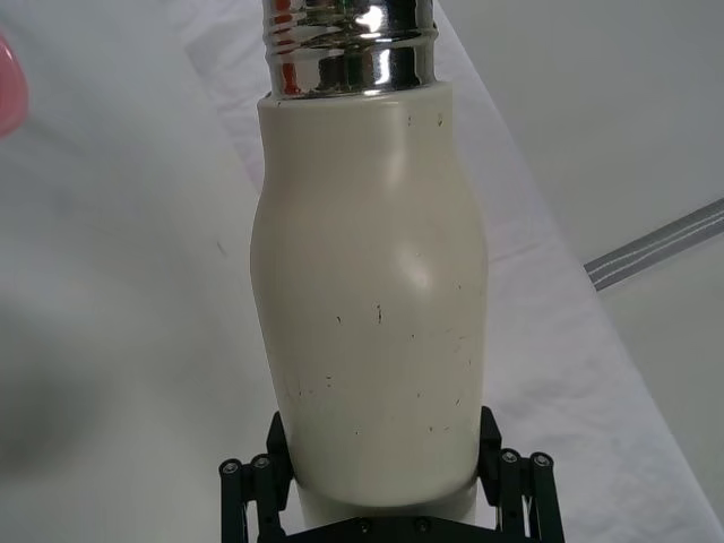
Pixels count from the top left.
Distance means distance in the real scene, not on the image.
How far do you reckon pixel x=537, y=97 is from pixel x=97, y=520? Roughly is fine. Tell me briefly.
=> I get 72 centimeters.
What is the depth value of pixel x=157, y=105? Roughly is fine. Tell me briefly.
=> The camera is 42 centimeters from pixel x=157, y=105.
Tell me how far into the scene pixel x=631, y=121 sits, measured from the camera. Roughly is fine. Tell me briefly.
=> Estimated at 66 centimeters.
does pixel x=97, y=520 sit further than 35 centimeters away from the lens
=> No
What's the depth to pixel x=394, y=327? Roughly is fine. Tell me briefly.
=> I'd say 11 centimeters.
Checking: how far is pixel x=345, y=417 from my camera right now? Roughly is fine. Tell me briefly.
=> About 12 centimeters.
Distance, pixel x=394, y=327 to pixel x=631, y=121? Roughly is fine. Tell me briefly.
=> I'd say 72 centimeters.
